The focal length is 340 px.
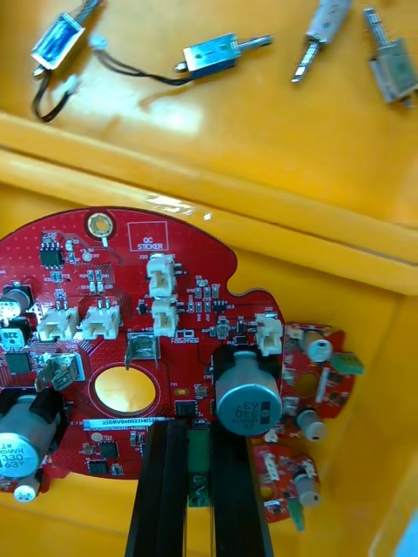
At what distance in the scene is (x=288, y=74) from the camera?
8.20 inches

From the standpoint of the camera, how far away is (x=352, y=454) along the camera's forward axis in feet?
0.809

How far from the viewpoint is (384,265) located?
167 millimetres

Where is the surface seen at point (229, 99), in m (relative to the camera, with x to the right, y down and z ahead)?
(0.018, -0.106, 0.212)

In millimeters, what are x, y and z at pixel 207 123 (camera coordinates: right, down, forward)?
(4, -93, 216)

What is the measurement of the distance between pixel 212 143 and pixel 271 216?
81mm

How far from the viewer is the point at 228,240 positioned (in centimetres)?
16.7

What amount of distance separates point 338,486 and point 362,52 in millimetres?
298

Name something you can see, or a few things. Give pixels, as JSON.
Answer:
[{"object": "circuit board", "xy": [130, 287]}]

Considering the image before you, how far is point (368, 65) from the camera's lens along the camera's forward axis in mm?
205

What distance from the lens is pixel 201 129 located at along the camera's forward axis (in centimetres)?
21.6

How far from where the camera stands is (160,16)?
0.203 metres

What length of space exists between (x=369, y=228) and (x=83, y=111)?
0.183 meters

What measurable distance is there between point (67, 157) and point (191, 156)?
0.085m

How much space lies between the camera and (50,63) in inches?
7.75

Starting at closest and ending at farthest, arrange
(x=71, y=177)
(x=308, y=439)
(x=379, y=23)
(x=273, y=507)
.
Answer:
1. (x=71, y=177)
2. (x=379, y=23)
3. (x=308, y=439)
4. (x=273, y=507)

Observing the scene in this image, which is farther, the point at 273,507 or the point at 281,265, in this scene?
the point at 273,507

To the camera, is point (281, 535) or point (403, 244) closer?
point (403, 244)
